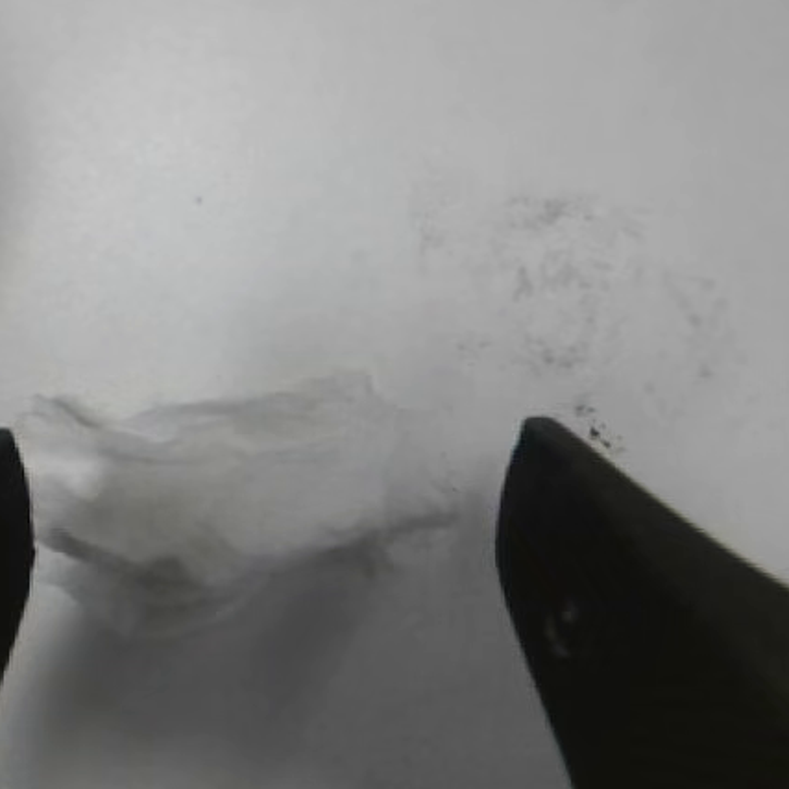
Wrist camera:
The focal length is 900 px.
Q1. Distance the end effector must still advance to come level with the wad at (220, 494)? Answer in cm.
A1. Roughly 3.2 cm ahead of the tips.

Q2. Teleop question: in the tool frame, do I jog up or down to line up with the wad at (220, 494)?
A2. It's down.

